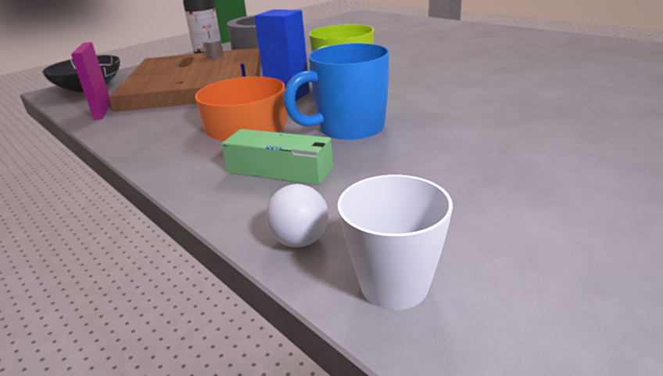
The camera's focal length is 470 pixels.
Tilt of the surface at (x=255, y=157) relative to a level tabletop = 90 degrees
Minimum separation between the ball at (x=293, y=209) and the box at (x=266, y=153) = 52 mm
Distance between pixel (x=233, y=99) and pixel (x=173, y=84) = 97 mm
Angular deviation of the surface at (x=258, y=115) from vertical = 2 degrees
